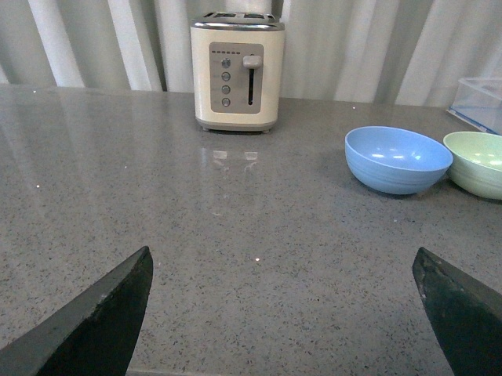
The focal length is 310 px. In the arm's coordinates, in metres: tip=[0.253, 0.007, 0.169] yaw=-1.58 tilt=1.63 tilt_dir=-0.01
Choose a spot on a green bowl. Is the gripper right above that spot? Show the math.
Green bowl: at (474, 170)
Spot straight below the gripper: below the image
Gap right in the image ≈ 0.271 m
Gap up in the image ≈ 0.275 m
Image right, in the arm's axes = (cos(yaw), sin(yaw)) = (cos(-1.58), sin(-1.58)) = (-0.009, -1.000)
Image up, in the arm's axes = (-sin(yaw), cos(yaw)) = (1.000, -0.009)
Move = gap right * image right + gap up * image up = 0.271 * (-0.009, -1.000) + 0.275 * (1.000, -0.009) = (0.273, -0.273) m
New position = tip + move = (0.253, 0.007) + (0.273, -0.273) = (0.526, -0.266) m
Length of the move = sqrt(0.273^2 + (-0.273)^2) = 0.386 m
Lined up (within 0.02 m)? 0.386 >= 0.02, so no
